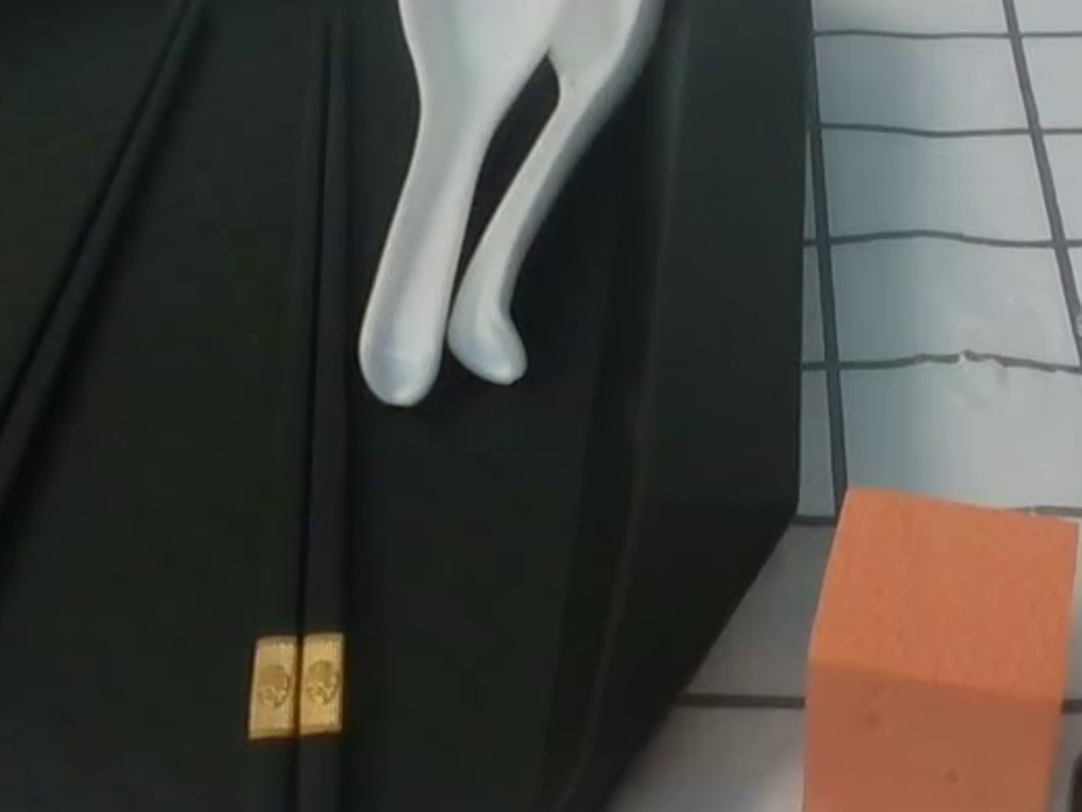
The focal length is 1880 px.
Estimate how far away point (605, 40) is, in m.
0.393
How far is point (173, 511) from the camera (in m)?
0.329
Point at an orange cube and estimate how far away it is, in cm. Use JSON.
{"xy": [939, 661], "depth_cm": 25.4}
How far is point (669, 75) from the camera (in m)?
0.390
